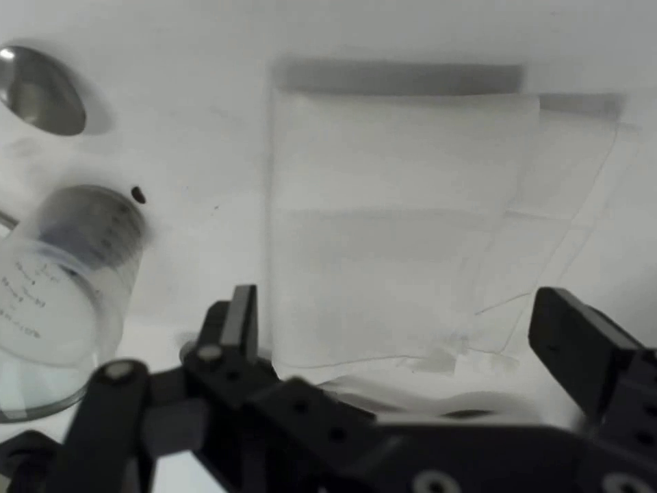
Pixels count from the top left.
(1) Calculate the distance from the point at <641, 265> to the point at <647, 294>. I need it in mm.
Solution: ~32 mm
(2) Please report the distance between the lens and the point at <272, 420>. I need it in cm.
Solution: ~8.8 cm
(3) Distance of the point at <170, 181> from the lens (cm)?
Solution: ~31.0 cm
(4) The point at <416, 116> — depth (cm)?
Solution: ~28.4 cm
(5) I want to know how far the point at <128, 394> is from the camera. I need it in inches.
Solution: ~3.9 in
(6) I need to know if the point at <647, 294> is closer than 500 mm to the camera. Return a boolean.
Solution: True
